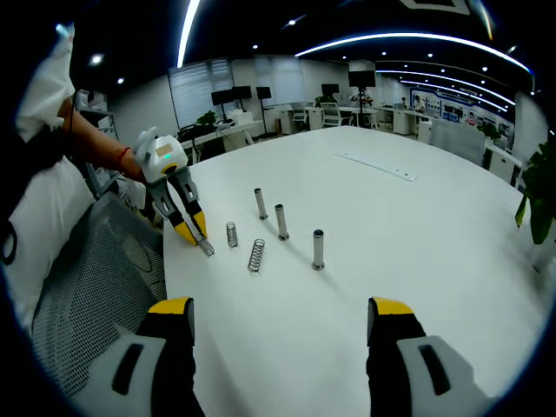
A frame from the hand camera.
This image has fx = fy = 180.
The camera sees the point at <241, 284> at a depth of 223 mm.
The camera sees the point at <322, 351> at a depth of 140 mm.
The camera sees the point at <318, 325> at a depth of 166 mm.
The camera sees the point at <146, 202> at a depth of 1496 mm.
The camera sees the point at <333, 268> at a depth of 226 mm.
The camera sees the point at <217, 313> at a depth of 190 mm.
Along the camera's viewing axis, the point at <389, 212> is 303 mm out.
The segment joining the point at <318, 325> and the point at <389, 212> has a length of 246 mm.
